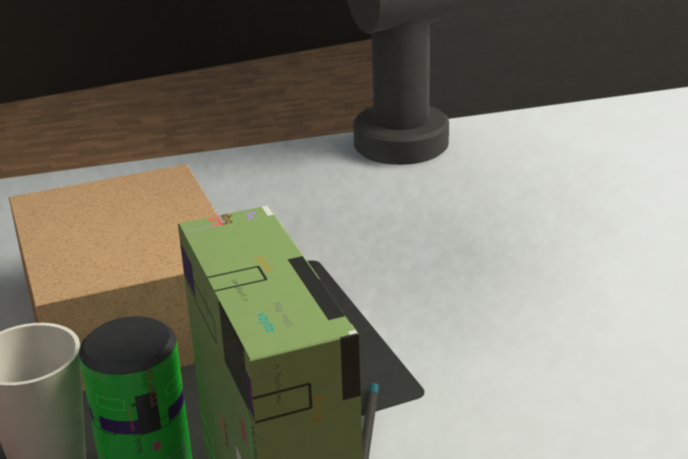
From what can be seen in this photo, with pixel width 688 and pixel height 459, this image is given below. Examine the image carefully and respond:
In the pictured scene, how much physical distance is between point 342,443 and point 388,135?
0.673 meters

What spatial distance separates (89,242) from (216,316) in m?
0.335

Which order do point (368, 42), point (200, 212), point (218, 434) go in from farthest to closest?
point (368, 42) → point (200, 212) → point (218, 434)

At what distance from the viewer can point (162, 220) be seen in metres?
0.944

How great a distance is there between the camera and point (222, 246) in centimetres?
65.4

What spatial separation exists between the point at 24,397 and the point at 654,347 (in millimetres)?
517

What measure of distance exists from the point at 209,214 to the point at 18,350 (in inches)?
9.12

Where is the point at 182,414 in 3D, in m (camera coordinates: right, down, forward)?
(-0.114, 0.131, 0.751)

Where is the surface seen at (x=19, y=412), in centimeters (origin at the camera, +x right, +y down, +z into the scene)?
(-22.2, 12.5, 72.8)

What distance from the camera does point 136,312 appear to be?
0.863 meters

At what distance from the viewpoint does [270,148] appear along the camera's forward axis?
50.91 inches

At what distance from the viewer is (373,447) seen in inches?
31.80

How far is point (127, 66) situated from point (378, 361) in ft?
8.023

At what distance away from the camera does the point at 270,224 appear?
26.66 inches

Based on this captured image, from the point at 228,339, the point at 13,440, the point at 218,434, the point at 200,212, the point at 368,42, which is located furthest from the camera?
the point at 368,42

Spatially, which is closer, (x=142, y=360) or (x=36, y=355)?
(x=142, y=360)

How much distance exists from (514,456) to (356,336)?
279 millimetres

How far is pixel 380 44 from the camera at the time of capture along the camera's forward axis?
1200mm

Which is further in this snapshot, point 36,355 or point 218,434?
point 36,355

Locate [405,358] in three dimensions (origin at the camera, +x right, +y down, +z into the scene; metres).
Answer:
(0.052, 0.110, 0.905)

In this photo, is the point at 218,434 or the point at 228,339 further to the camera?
the point at 218,434

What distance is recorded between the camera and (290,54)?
11.042 feet

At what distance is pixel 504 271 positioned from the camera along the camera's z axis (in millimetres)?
1025
